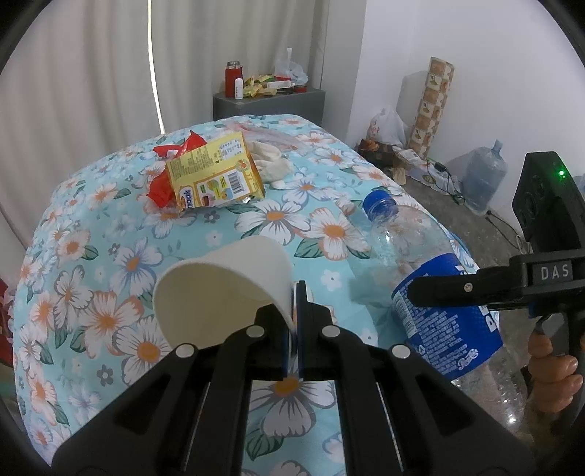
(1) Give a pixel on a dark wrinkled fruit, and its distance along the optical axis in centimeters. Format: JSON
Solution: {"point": null, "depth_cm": null}
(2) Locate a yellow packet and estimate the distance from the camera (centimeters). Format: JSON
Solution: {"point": [216, 176], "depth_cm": 23.3}
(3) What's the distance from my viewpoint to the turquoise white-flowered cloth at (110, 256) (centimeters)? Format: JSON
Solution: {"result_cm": 18.0}
